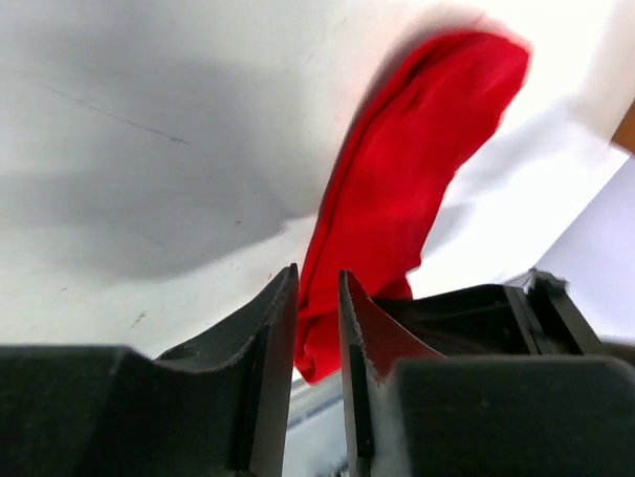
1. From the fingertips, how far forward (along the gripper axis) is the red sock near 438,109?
0.059 metres
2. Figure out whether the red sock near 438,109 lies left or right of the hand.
right
